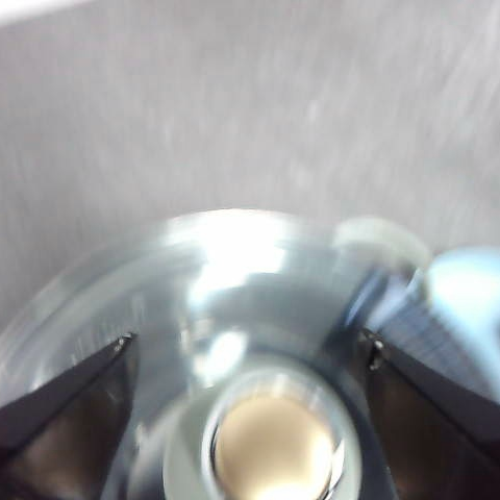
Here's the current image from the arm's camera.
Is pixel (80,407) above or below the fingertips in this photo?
below
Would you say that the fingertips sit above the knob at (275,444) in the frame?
yes
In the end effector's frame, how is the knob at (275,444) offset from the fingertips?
right 0.9 cm; down 4.3 cm; forward 1.0 cm
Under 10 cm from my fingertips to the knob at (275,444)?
yes
